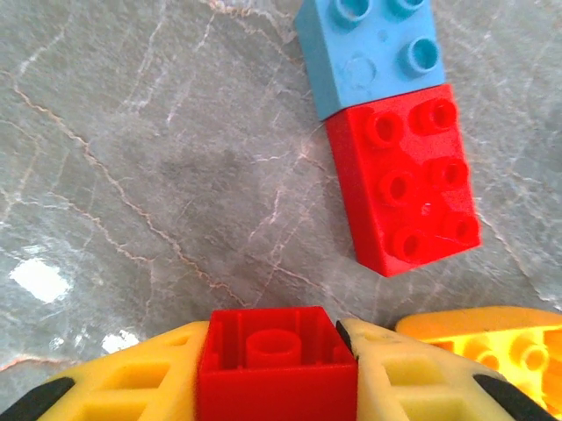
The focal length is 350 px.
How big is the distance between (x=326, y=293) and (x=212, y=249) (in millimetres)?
39

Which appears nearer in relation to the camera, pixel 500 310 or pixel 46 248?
pixel 46 248

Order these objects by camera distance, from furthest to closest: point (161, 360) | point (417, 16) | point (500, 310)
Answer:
1. point (500, 310)
2. point (417, 16)
3. point (161, 360)

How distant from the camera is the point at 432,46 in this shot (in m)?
0.091

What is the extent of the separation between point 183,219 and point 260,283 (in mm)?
31

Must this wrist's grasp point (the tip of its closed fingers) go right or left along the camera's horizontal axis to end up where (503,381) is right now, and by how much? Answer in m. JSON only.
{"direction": "right", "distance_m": 0.039}

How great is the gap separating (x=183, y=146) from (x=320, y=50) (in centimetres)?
4.7

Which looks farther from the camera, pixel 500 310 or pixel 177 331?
pixel 500 310

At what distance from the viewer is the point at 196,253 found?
10.4cm

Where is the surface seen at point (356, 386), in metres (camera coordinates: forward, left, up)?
(0.071, -0.016, -0.036)

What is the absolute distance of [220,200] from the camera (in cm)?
10.5

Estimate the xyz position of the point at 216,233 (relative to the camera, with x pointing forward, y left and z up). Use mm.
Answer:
(105, 18, -7)

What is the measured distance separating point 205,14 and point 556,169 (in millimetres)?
133

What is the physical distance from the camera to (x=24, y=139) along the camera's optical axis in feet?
0.307

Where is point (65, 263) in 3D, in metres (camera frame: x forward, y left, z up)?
(0.098, 0.060, -0.015)

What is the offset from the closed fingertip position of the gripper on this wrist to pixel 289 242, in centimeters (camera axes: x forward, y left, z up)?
(1.6, -0.3, 2.5)

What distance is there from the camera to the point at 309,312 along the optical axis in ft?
0.295

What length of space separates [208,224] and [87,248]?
0.035 meters

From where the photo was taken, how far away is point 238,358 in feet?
0.280

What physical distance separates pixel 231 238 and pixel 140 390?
0.172 ft

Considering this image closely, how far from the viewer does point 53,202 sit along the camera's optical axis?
96mm

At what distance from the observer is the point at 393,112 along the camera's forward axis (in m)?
0.089

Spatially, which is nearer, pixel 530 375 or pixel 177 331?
pixel 177 331

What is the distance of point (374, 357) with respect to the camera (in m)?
0.069

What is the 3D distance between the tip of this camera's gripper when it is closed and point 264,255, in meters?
0.026

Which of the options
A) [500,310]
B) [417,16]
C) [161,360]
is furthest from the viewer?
[500,310]

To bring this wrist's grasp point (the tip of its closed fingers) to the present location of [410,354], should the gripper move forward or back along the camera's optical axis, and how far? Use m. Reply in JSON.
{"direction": "back", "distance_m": 0.023}
